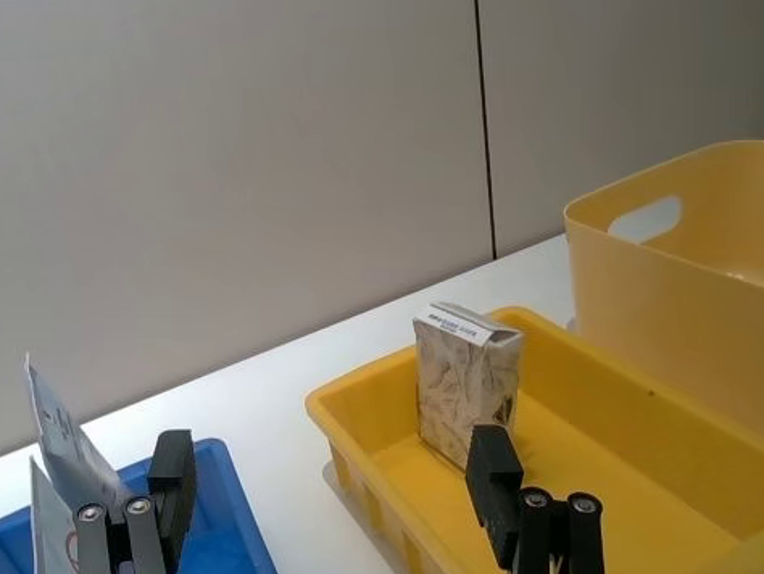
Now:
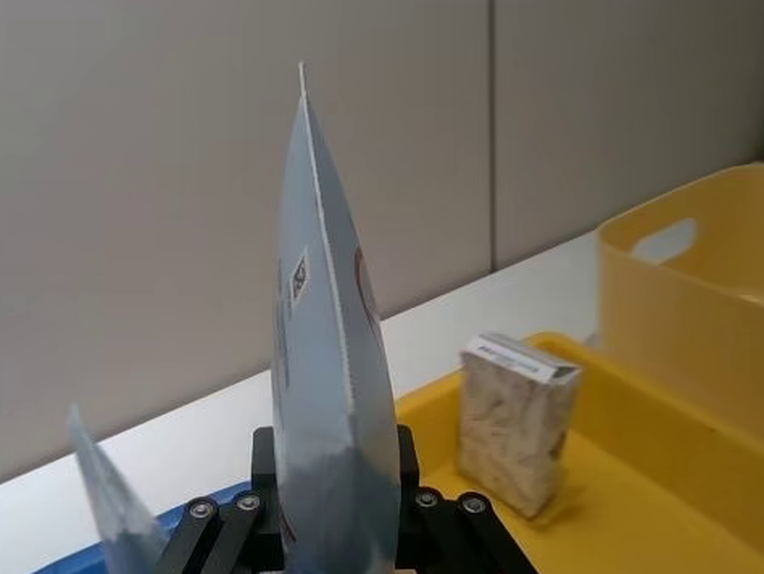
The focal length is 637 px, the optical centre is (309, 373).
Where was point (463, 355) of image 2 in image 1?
[415, 323]
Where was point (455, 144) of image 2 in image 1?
[445, 133]
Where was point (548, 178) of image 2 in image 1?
[549, 166]
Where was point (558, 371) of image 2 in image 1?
[495, 334]
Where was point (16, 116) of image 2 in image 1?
[13, 111]
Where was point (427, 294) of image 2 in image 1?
[426, 281]
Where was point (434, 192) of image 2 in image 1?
[426, 180]
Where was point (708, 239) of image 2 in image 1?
[697, 219]
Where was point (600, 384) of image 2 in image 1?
[555, 354]
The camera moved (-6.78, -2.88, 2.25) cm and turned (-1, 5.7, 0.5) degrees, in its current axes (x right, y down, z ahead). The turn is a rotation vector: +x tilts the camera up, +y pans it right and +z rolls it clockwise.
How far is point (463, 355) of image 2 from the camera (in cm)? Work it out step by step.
Match in image 1: (415, 323)
Lens distortion: small
Without the rotation = (415, 323) rotated by (1, -5.7, -0.5) degrees = (350, 312)
Disparity in x = 350 − 463 = -113 px
Pixels from centre = 350 − 309 = 41 px
Depth = (focal length × move right − pixels from centre × move ahead) ÷ disparity = (637 × (-6.78) − 41 × 2.25) ÷ (-113) = (-4318.86 − 92.25) ÷ (-113) = -4411.11 ÷ (-113) = 39.0 cm
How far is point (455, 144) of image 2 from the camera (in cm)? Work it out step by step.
Match in image 1: (445, 133)
Lens distortion: small
Without the rotation = (445, 133) rotated by (1, -5.7, -0.5) degrees = (378, 123)
Disparity in x = 378 − 455 = -77 px
Pixels from centre = 378 − 309 = 69 px
Depth = (focal length × move right − pixels from centre × move ahead) ÷ disparity = (637 × (-6.78) − 69 × 2.25) ÷ (-77) = (-4318.86 − 155.25) ÷ (-77) = -4474.11 ÷ (-77) = 58.1 cm
